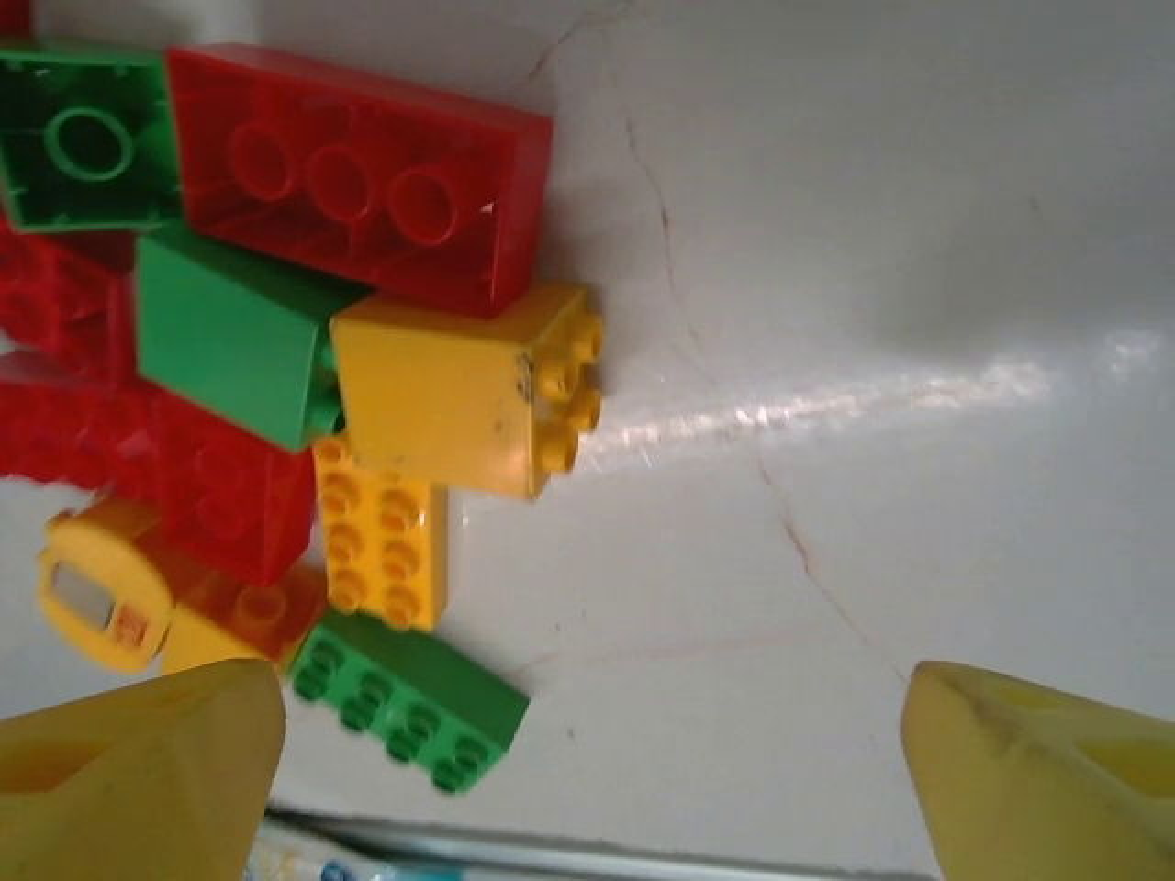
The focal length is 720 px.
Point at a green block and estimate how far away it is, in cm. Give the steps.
Pixel: (443, 714)
Endpoints: (313, 629), (502, 756)
Span in pixels = √((502 − 313)² + (756 − 629)²) = 228 px
Real span ≈ 6.2 cm
Distance = focal length × real span ÷ span in pixels = 720 × 6.2 ÷ 228 = 19.6 cm
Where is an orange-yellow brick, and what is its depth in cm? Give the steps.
Pixel: (386, 522)
Endpoints: (324, 532), (447, 532)
Span in pixels = 447 − 324 = 123 px
Real span ≈ 3.2 cm
Distance = focal length × real span ÷ span in pixels = 720 × 3.2 ÷ 123 = 18.7 cm
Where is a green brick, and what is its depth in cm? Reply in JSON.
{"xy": [87, 133], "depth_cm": 13.8}
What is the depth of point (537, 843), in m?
0.252
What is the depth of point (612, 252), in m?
0.138
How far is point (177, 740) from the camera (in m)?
0.072
